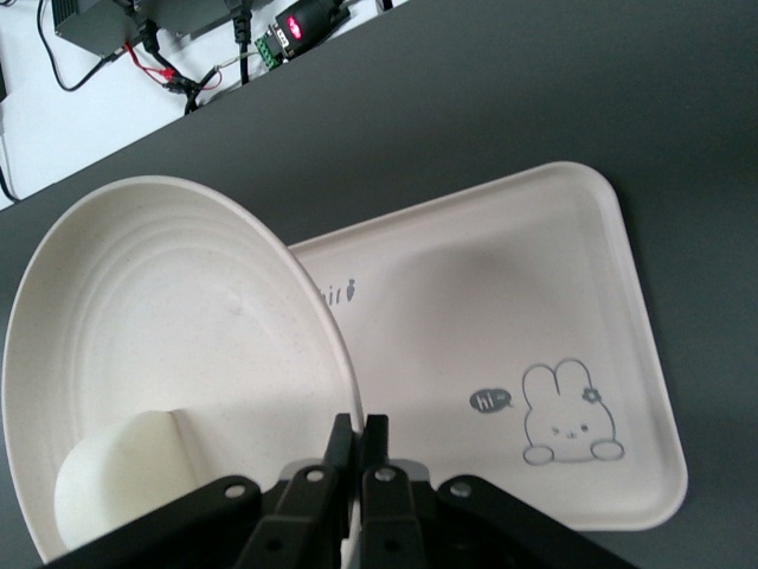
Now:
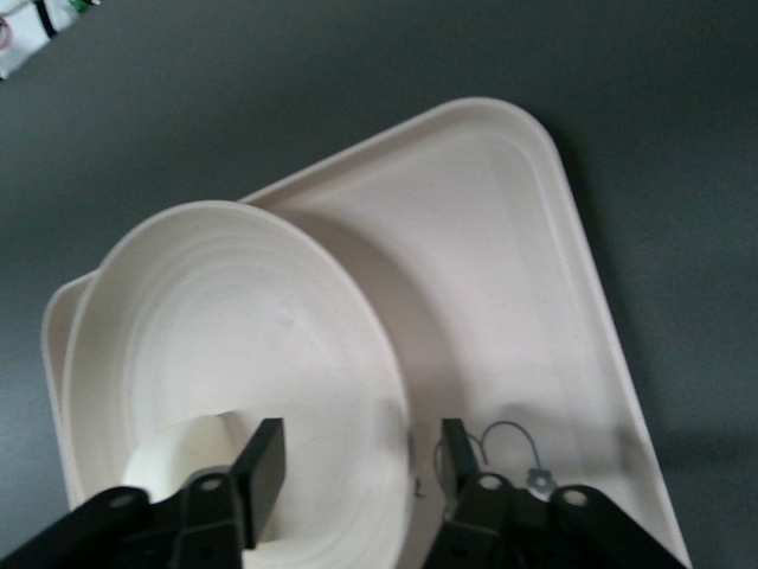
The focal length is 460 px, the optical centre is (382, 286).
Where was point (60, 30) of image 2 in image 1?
[253, 79]
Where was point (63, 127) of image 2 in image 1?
[249, 147]
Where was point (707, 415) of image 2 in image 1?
[690, 358]
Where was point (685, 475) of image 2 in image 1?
[675, 393]
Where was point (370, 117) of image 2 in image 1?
[488, 164]
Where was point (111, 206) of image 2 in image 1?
[286, 206]
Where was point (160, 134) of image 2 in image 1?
[330, 159]
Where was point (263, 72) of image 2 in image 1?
[413, 126]
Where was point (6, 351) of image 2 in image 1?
hidden
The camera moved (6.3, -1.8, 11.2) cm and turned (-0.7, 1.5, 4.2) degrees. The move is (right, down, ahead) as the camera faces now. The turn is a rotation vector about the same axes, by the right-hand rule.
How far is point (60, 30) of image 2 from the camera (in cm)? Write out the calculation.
Same point in image 1: (253, 79)
Lens distortion: small
Corrected for the turn = (253, 79) rotated by (0.7, -1.5, -4.2) degrees = (224, 81)
Parallax in x = 224 - 60 = 164 px
Pixels from centre = 224 - 382 = -158 px
Depth = (focal length * move right - pixels from centre * move ahead) / parallax = (460 * 6.3 - (-158) * 11.2) / 164 = (2898 - (-1769.6)) / 164 = 4667.6 / 164 = 28.5 cm
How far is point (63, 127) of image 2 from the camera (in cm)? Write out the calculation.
Same point in image 1: (249, 147)
Lens distortion: small
Corrected for the turn = (249, 147) rotated by (0.7, -1.5, -4.2) degrees = (225, 150)
Parallax in x = 225 - 63 = 162 px
Pixels from centre = 225 - 382 = -157 px
Depth = (focal length * move right - pixels from centre * move ahead) / parallax = (460 * 6.3 - (-157) * 11.2) / 162 = (2898 - (-1758.4)) / 162 = 4656.4 / 162 = 28.7 cm
